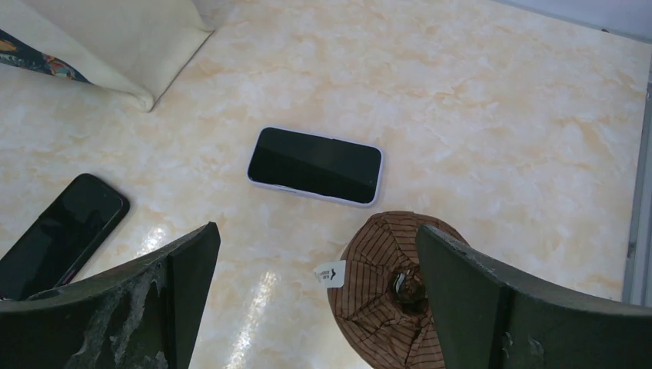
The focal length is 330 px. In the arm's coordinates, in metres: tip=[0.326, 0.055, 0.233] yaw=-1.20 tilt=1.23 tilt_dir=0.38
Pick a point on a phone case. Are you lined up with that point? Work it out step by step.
Phone case: pixel (277, 187)
Where the gripper would land if lowered straight down: (322, 268)
Error right in the picture ≈ -0.053 m
Error up in the picture ≈ 0.099 m
Picture right, in the arm's axes = (cos(yaw), sin(yaw)) = (cos(-1.20), sin(-1.20)) = (0.362, -0.932)
Picture up, in the arm's axes = (-sin(yaw), cos(yaw)) = (0.932, 0.362)
Move = error right × picture right + error up × picture up = -0.053 × (0.362, -0.932) + 0.099 × (0.932, 0.362) = (0.073, 0.085) m
New position = tip + move = (0.326, 0.055) + (0.073, 0.085) = (0.399, 0.140) m
Distance to move = √(0.073² + 0.085²) = 0.112 m
Lined up (within 0.02 m)? 0.112 ≥ 0.02, so no
